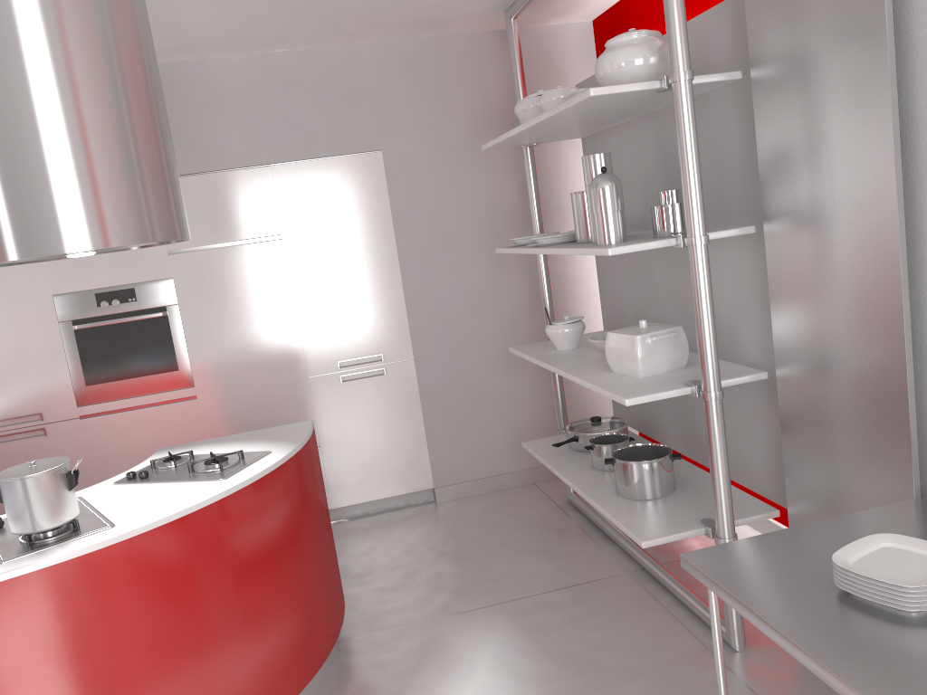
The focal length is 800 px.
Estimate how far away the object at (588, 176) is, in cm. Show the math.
Endpoints: (583, 155), (592, 240)
Physical span ≈ 32.3 cm
Apparent span = sqrt((592 - 583)^2 + (240 - 155)^2) = 85 px
Depth = focal length * physical span / apparent span = 800 * 32.3 / 85 = 304.0 cm
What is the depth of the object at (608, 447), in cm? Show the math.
Endpoints: (589, 440), (634, 440)
Physical span ≈ 20.5 cm
Apparent span = 634 - 589 = 45 px
Depth = focal length * physical span / apparent span = 800 * 20.5 / 45 = 364.4 cm
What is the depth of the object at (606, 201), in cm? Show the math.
Endpoints: (602, 166), (611, 245)
Physical span ≈ 28.2 cm
Apparent span = sqrt((611 - 602)^2 + (245 - 166)^2) = 80 px
Depth = focal length * physical span / apparent span = 800 * 28.2 / 80 = 282.0 cm
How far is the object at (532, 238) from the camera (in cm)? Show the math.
Endpoints: (509, 240), (556, 236)
Physical span ≈ 23.0 cm
Apparent span = sqrt((556 - 509)^2 + (240 - 236)^2) = 47 px
Depth = focal length * physical span / apparent span = 800 * 23.0 / 47 = 391.5 cm
